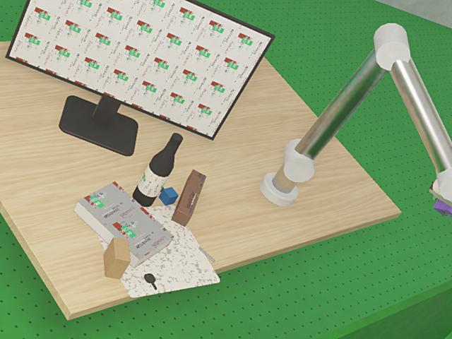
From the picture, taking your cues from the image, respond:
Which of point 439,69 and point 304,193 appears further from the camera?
point 439,69

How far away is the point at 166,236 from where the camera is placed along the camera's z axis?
87.91 inches

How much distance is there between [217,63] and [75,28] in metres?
0.380

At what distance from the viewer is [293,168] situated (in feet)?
8.276

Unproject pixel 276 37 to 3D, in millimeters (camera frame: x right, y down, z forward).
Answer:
(272, -709, 4764)

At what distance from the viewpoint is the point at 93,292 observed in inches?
80.43

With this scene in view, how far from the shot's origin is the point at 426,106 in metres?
2.290

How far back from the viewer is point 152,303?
298.0cm

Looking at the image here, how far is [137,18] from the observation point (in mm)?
2262

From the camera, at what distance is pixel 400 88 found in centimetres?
230.5

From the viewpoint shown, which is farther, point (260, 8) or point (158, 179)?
point (260, 8)

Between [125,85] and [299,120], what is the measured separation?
0.803 m

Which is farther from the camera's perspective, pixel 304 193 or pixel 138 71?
pixel 304 193

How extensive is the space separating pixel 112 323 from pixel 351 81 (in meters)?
1.114

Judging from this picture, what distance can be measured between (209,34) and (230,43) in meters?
0.060

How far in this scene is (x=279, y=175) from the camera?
2582 millimetres

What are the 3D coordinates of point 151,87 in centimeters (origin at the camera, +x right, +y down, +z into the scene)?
(-20.2, -22.3, 239.5)
